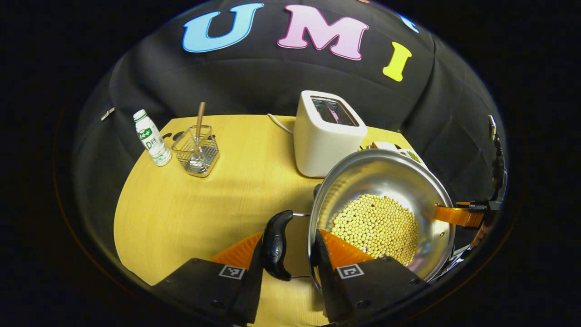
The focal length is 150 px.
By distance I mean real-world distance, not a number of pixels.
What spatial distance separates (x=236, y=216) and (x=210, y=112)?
0.568 meters

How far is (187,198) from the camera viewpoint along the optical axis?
281 mm

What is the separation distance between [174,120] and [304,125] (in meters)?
0.632

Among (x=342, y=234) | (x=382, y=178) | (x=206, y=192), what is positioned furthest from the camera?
(x=206, y=192)

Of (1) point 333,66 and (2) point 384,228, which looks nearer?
(2) point 384,228

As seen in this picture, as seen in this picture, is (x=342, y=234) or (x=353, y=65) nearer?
(x=342, y=234)

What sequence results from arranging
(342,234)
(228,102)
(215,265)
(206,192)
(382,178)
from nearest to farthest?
(215,265) < (342,234) < (382,178) < (206,192) < (228,102)

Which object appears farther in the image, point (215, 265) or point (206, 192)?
point (206, 192)

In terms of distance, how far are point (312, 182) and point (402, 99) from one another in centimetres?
81.7

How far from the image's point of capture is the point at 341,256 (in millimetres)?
82

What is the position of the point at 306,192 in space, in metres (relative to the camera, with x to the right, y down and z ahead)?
(0.040, 0.070, 0.339)

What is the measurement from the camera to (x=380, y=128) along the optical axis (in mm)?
761

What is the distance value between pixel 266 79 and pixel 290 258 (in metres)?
0.665

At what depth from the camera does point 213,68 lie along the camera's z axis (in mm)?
404

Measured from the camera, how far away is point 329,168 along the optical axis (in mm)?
333

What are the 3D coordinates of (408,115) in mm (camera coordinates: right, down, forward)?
(794, -386, 674)

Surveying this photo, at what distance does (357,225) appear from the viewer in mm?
186

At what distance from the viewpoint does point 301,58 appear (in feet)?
1.390

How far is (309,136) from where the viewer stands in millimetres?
274

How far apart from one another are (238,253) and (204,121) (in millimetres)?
584

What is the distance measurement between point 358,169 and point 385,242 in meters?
0.147

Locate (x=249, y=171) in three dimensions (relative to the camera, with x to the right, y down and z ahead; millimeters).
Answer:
(-102, 16, 360)

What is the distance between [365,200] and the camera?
21.6 centimetres
